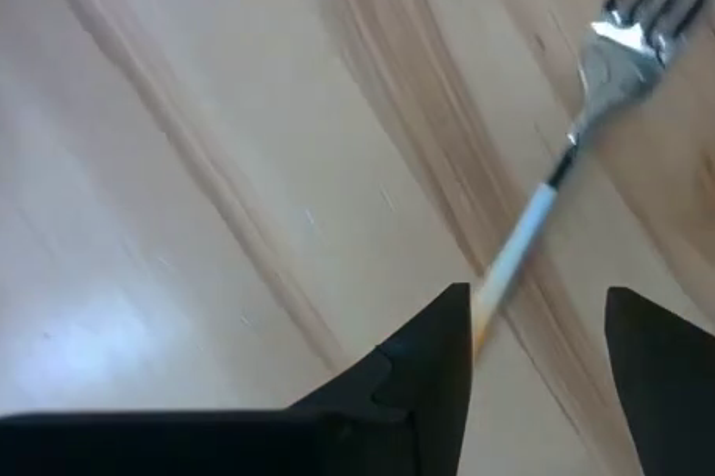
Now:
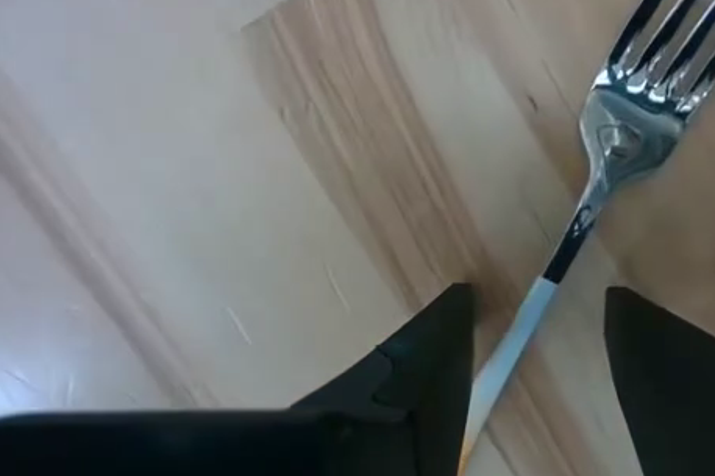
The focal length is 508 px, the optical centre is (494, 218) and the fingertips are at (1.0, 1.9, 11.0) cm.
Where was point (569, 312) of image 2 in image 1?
[569, 214]
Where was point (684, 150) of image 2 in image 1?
[666, 81]
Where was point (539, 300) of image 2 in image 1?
[543, 204]
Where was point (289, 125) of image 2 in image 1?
[350, 64]
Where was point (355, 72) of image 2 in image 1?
[401, 23]
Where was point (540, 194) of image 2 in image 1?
[546, 118]
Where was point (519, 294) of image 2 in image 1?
[525, 197]
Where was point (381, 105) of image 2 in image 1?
[421, 49]
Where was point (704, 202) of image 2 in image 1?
[683, 125]
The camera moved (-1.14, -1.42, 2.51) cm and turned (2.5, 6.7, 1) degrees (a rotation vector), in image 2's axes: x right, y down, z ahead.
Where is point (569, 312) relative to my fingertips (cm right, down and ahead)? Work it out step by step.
In image 1: (569, 214)
Lens distortion: small
With the camera's turn undone = (569, 214) rotated by (-2.5, -6.7, -1) degrees = (509, 235)
Disparity in y = 235 - 312 = -77 px
Pixels from centre = 235 - 218 = 17 px
Depth = (focal length * move down - pixels from centre * move ahead) / disparity = (508 * (-1.42) - 17 * 2.51) / (-77) = (-721.36 - 42.67) / (-77) = -764.03 / (-77) = 9.9 cm
Right of the camera = (x - centre x) * depth / focal length = (569 - 494) * 9.9 / 508 = 1.5 cm
Down from the camera = (y - centre y) * depth / focal length = (312 - 218) * 9.9 / 508 = 1.8 cm
From the fingertips = (right, down, depth) - fingertips = (1.5, 1.8, 9.9) - (1.0, 1.9, 11.0) = (0.5, -0.1, -1.1) cm
Would closing now pinch that exact spot? yes
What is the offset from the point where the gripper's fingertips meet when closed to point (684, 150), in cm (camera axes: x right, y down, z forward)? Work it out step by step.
In image 1: (666, 81)
Lens distortion: small
With the camera's turn undone = (666, 81) rotated by (-2.5, -6.7, -1) degrees = (598, 106)
Disparity in x = 598 - 684 = -86 px
Pixels from centre = 598 - 494 = 104 px
Depth = (focal length * move right - pixels from centre * move ahead) / disparity = (508 * (-1.14) - 104 * 2.51) / (-86) = (-579.12 - 261.04) / (-86) = -840.16 / (-86) = 9.8 cm
Right of the camera = (x - centre x) * depth / focal length = (684 - 494) * 9.8 / 508 = 3.7 cm
Down from the camera = (y - centre y) * depth / focal length = (150 - 218) * 9.8 / 508 = -1.3 cm
From the fingertips = (right, down, depth) - fingertips = (3.7, -1.3, 9.8) - (1.0, 1.9, 11.0) = (2.7, -3.2, -1.2) cm
Would closing now pinch that exact spot? no
